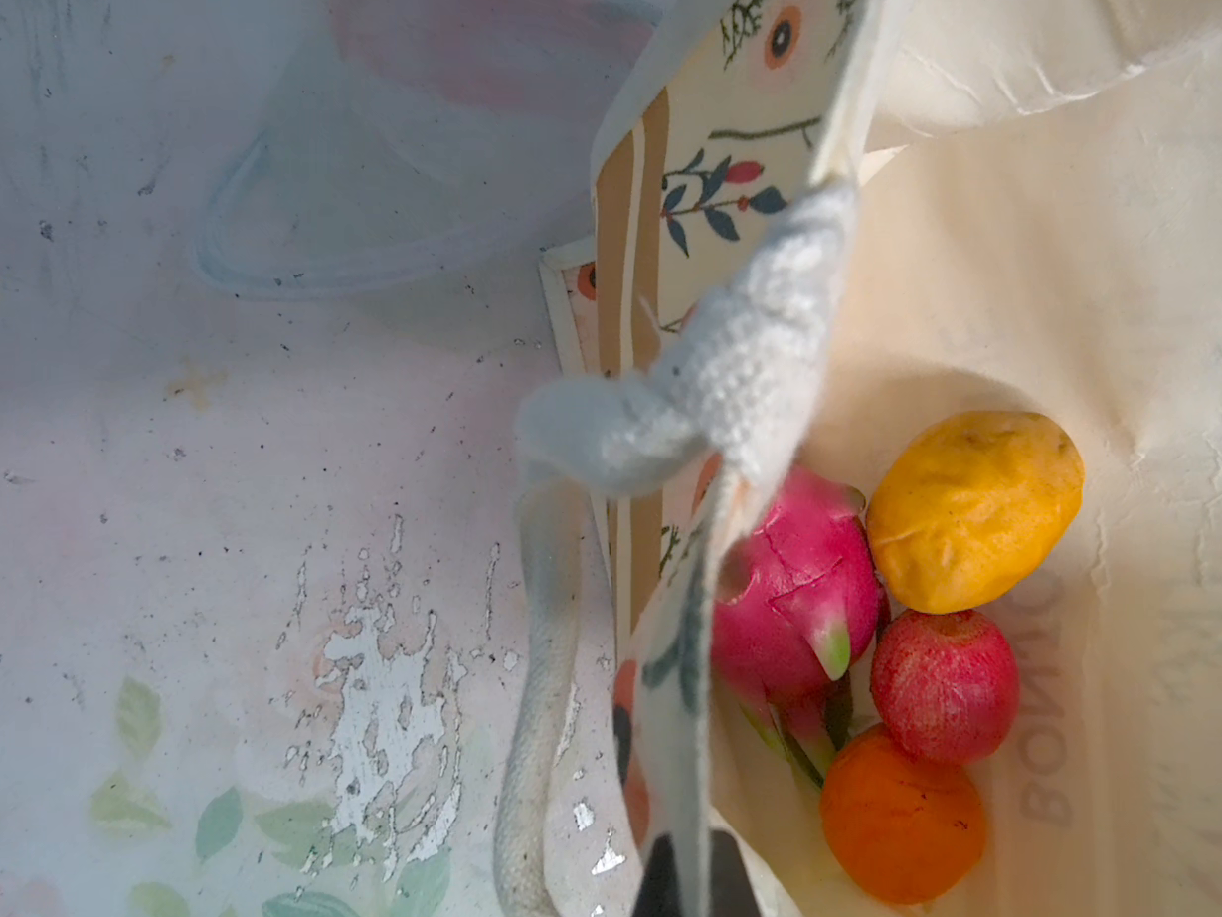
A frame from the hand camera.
> Scanning the photo from top to bottom, which of the red apple or the yellow fruit @ (974, 506) would you reach last? Answer in JSON.
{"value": "the red apple"}
> Which edge of the photo, right or left, is the orange @ (902, 817) nearer to? Answer in JSON.
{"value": "right"}
